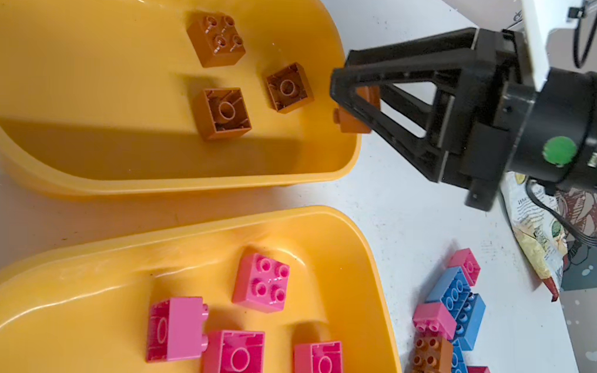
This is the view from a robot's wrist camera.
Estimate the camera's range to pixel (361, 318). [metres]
0.306 m.

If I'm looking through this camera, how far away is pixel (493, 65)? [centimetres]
17.2 cm.

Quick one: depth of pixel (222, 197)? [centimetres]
30.8 cm.

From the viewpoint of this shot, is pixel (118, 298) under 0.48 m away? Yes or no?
Yes.

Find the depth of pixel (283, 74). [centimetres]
35.1 cm.

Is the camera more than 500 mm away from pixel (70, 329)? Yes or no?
No.

